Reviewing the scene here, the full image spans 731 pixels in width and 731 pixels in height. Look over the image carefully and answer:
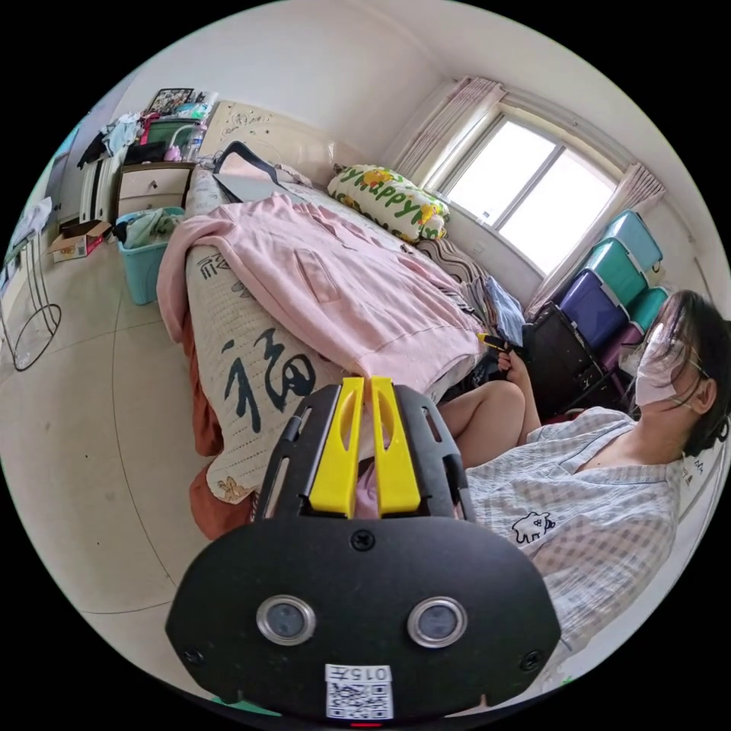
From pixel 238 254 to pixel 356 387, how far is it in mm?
302

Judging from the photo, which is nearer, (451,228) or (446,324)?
(446,324)

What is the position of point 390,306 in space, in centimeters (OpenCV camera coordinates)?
(3.7, -12.0, 37.5)

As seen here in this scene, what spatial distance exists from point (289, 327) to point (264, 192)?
0.948 m

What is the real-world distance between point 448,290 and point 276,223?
67.5cm

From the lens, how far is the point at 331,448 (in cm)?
8.0

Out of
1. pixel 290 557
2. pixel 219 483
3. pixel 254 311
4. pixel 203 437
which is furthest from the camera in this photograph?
pixel 203 437

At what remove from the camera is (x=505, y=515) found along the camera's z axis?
26.0 cm

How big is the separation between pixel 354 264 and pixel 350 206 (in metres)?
1.584

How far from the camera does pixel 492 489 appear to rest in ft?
1.102

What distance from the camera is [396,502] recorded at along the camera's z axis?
6.0 centimetres

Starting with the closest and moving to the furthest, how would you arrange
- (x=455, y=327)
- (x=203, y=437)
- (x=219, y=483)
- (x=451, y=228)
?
(x=219, y=483), (x=203, y=437), (x=455, y=327), (x=451, y=228)

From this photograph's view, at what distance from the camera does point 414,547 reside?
0.043m

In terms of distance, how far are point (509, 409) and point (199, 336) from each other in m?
0.695

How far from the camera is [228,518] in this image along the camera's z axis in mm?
207

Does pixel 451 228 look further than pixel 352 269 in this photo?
Yes

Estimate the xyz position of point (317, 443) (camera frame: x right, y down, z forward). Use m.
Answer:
(-0.021, 0.028, 0.080)

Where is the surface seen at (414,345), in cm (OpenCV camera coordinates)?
(6.8, -4.2, 31.5)

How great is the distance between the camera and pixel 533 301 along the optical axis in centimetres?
129.7

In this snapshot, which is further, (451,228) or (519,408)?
(451,228)

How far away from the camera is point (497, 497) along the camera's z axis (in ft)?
1.002

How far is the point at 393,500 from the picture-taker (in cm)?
6.1

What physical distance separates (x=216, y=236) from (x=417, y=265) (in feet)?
2.117
